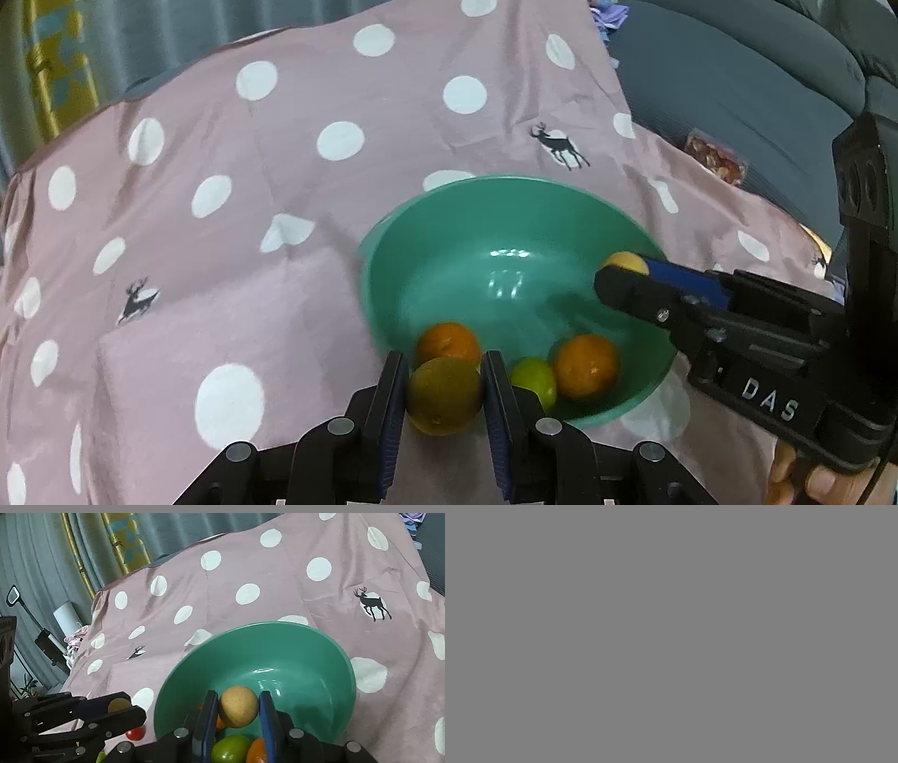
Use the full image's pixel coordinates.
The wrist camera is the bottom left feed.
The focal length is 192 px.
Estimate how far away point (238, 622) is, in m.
0.438
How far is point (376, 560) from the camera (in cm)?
33.2
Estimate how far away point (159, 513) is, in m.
0.765
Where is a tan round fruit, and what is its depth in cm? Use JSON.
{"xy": [239, 706], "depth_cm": 10.6}
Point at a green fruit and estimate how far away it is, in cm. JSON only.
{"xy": [229, 751], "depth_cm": 16.9}
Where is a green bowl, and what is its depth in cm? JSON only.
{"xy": [339, 663], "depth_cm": 17.2}
